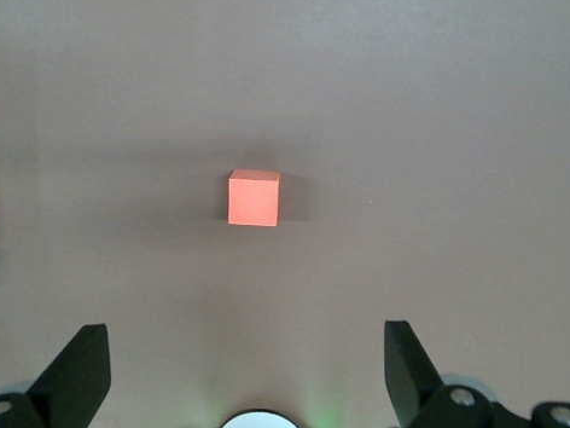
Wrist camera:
tool tip to the orange cube near (252, 188) - 426 millimeters.
